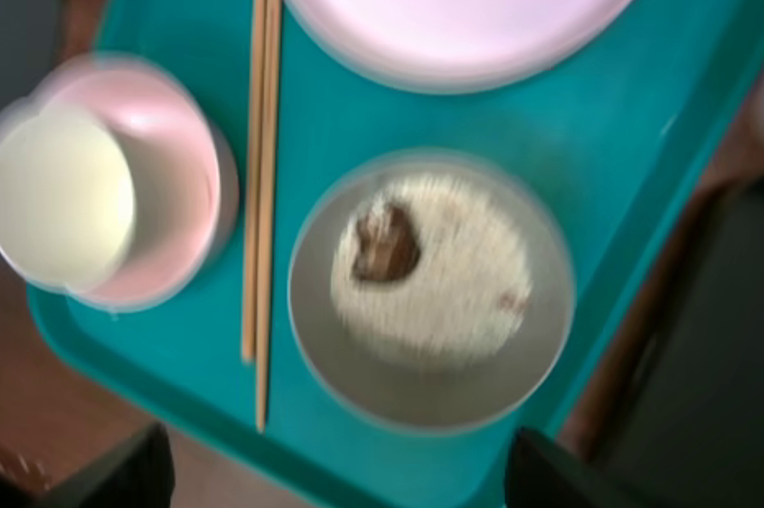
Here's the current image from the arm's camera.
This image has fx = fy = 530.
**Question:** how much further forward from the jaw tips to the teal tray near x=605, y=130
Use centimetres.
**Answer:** Roughly 17.3 centimetres.

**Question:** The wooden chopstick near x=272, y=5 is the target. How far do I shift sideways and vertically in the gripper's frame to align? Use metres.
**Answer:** Left: 0.034 metres / up: 0.076 metres.

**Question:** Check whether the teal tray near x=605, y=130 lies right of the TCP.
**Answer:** Yes.

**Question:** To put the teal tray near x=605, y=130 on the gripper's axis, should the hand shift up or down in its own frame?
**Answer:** Up.

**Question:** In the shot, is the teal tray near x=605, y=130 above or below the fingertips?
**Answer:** Above.

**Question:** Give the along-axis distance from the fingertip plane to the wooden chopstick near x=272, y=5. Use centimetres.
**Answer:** Roughly 22.5 centimetres.

